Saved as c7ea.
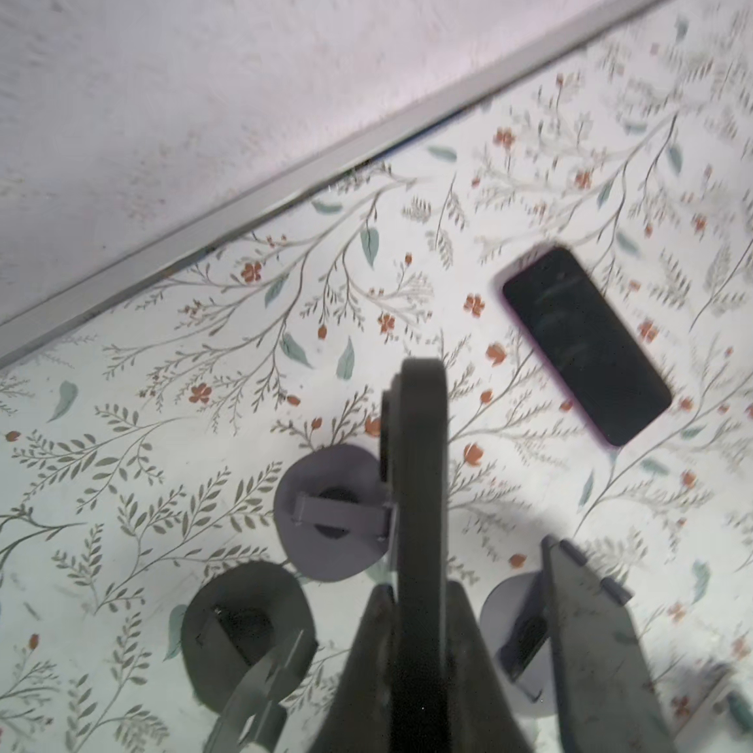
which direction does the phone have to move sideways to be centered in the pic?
left
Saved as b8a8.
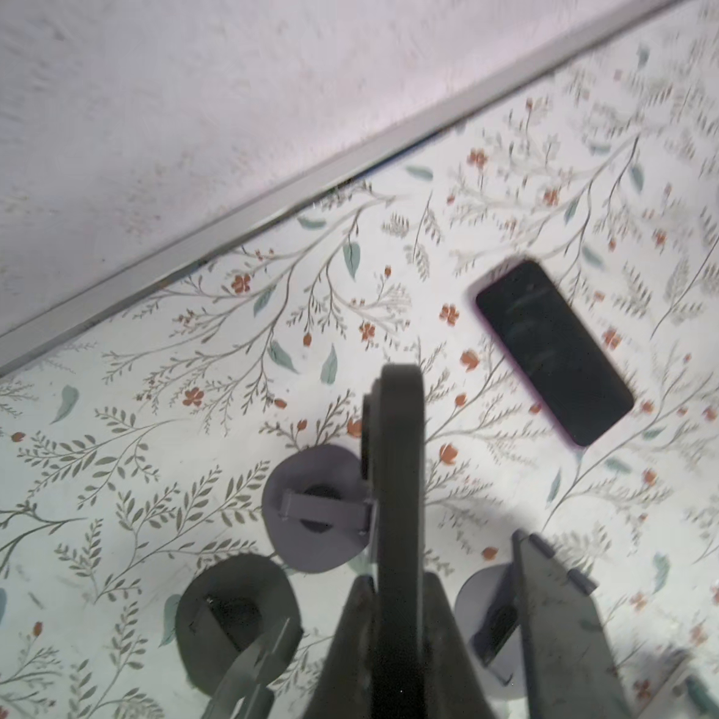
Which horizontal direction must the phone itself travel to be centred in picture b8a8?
left
